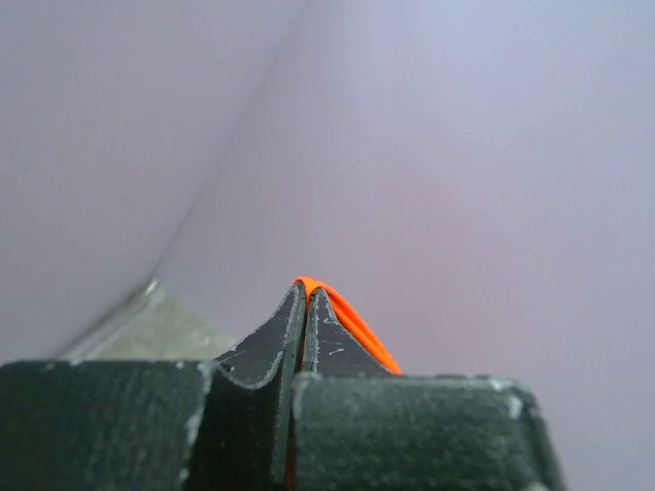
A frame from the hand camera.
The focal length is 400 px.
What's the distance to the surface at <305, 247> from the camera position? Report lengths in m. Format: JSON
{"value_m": 0.788}
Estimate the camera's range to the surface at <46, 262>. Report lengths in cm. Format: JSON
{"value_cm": 45.8}
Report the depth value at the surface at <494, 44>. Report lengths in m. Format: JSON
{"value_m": 0.584}
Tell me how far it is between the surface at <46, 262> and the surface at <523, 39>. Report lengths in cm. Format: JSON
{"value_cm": 69.7}
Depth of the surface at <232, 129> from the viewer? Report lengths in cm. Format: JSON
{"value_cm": 71.5}
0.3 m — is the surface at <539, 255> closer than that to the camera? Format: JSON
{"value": false}
